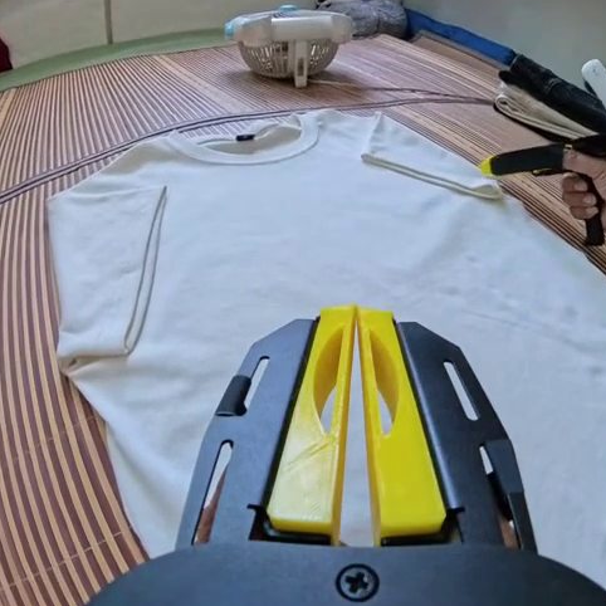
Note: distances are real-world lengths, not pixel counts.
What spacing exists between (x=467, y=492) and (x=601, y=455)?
0.374m

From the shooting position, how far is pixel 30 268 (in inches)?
14.76

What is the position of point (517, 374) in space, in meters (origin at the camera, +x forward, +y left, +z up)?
(0.330, -0.228, -0.076)

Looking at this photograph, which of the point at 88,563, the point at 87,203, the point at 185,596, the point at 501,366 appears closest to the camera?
the point at 185,596

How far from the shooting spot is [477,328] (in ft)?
1.193

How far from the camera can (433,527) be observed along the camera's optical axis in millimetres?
58

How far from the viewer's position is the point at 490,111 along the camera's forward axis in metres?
0.922

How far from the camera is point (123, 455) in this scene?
0.241 m

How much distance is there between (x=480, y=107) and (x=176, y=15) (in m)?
1.516

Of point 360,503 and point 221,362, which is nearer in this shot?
point 360,503

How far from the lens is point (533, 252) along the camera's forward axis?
0.458 m

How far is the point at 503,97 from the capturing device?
2.830 ft

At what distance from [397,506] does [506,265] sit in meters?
0.463

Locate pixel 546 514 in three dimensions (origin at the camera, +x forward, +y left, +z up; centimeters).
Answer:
(23.7, -21.6, -19.4)

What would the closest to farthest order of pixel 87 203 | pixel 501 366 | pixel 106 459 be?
pixel 106 459
pixel 501 366
pixel 87 203

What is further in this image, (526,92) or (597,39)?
(597,39)

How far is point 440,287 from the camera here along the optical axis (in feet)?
1.301

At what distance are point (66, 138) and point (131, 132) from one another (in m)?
0.160

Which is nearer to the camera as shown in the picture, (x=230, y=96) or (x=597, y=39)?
(x=230, y=96)

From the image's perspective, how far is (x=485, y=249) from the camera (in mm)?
451

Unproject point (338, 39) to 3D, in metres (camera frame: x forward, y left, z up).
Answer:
(0.828, -0.079, 0.731)

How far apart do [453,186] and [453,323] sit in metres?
0.288

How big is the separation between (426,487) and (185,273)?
0.343 metres
